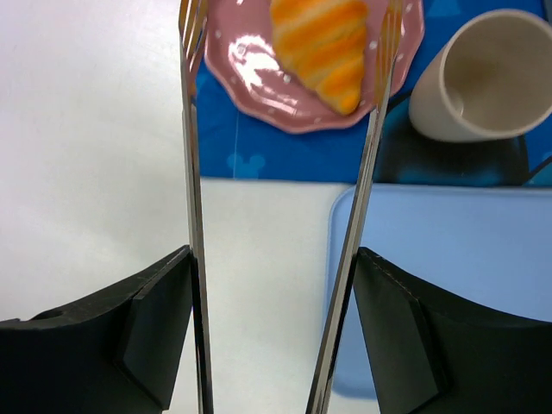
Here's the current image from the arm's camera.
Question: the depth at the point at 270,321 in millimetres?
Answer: 348

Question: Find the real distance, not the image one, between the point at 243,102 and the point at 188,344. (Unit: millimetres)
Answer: 253

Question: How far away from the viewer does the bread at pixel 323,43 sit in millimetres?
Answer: 263

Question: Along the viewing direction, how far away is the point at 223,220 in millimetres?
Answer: 339

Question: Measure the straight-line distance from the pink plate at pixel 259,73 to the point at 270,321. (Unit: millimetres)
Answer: 243

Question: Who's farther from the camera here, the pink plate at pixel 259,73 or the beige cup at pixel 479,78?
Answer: pink plate

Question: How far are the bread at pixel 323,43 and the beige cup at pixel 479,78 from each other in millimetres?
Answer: 123

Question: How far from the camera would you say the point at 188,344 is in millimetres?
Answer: 357

